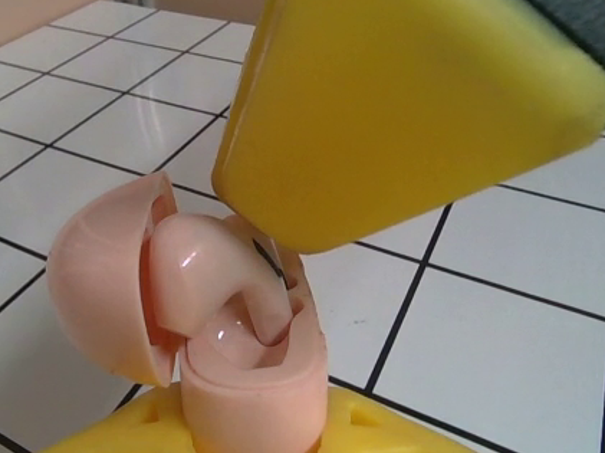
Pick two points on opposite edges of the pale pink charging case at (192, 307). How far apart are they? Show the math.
Physical span ≈ 4.5 cm
Opposite edges: (94, 201), (318, 443)
Apparent span = √((318 - 94)² + (443 - 201)²) = 330 px
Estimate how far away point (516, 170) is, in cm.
5.2
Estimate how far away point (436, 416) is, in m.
0.258
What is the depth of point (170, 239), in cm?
7.1
